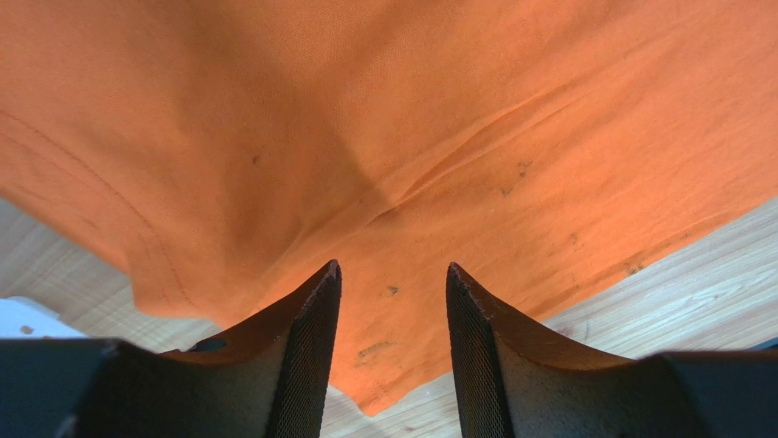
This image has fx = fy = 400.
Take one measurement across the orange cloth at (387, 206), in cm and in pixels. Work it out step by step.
Actual size: about 34.0 cm
Opposite edges: (20, 206), (753, 206)
Size in the image = 753 - 20 = 733 px
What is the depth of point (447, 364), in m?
0.249
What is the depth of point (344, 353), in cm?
23.1
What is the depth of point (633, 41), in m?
0.149
